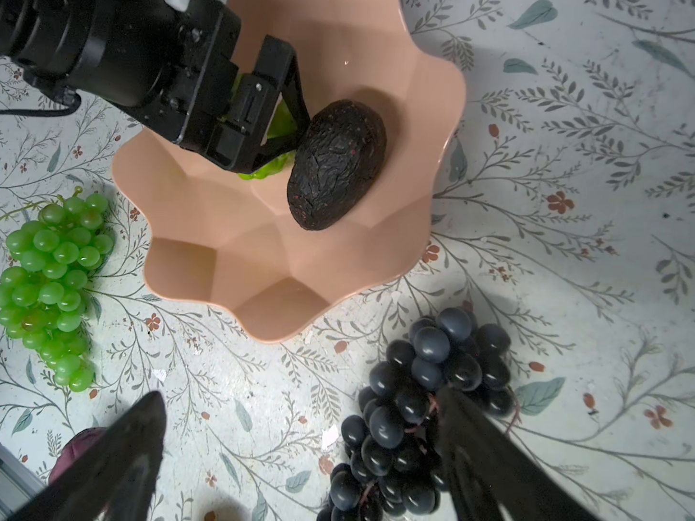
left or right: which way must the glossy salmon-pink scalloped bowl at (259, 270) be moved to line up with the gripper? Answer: right
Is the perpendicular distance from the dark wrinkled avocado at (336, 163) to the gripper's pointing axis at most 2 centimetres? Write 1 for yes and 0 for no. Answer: 0
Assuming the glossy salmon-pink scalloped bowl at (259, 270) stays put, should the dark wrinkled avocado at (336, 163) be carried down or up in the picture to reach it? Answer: down
